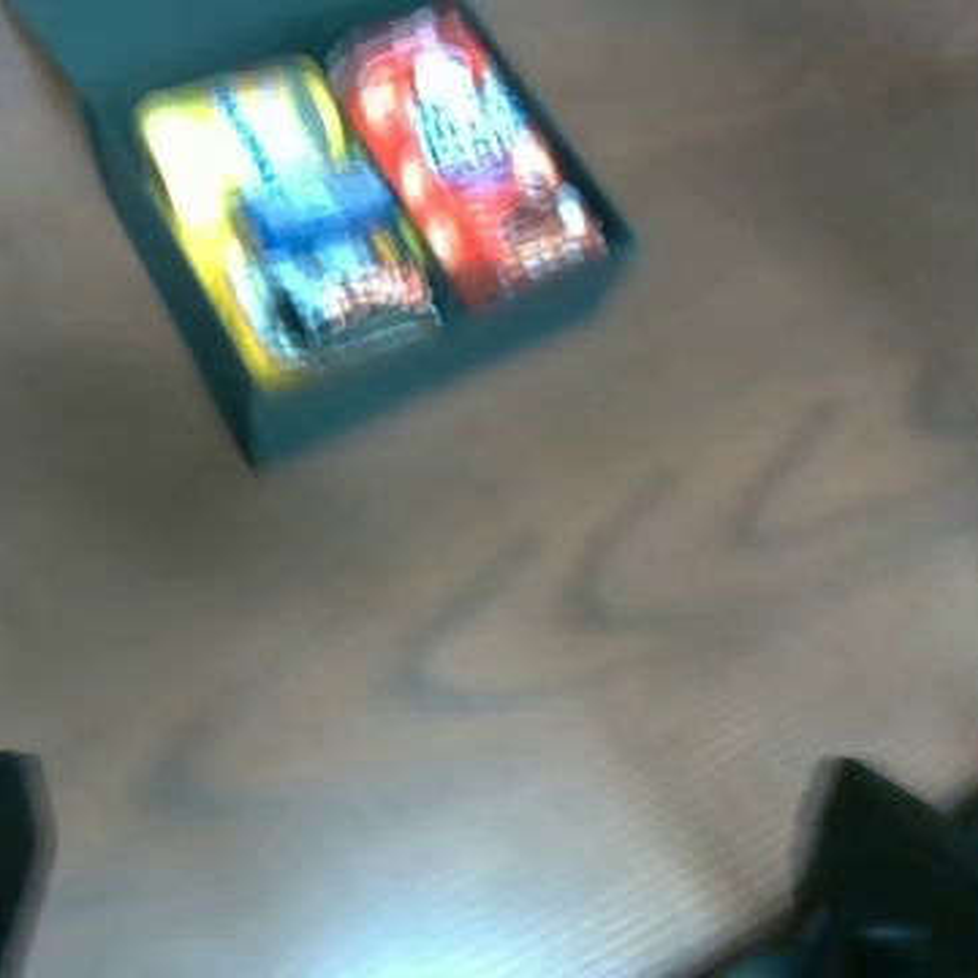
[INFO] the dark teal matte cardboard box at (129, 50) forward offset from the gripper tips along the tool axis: 38.3 cm
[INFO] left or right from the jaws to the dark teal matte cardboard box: left
